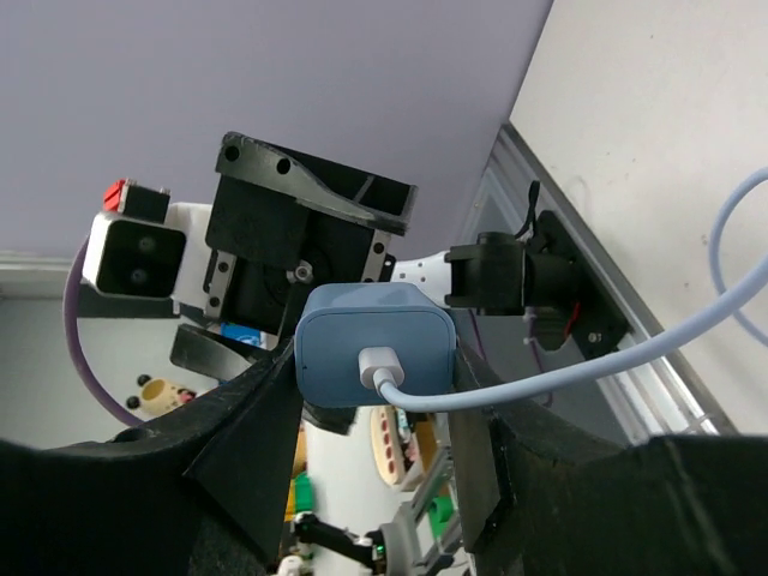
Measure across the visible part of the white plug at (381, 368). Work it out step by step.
True span ≈ 1.0 cm
Edges: (360, 371), (401, 366)
Span in the image = sqrt((401 - 360)^2 + (371 - 366)^2) = 41 px
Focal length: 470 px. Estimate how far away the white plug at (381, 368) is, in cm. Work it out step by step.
Distance from the camera = focal length * true span / span in the image = 470 * 1.0 / 41 = 11.5 cm
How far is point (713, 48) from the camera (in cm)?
38.6
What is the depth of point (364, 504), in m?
1.694
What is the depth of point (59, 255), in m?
0.742
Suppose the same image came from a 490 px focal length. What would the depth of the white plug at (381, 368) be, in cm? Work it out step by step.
Distance from the camera = focal length * true span / span in the image = 490 * 1.0 / 41 = 12.0 cm
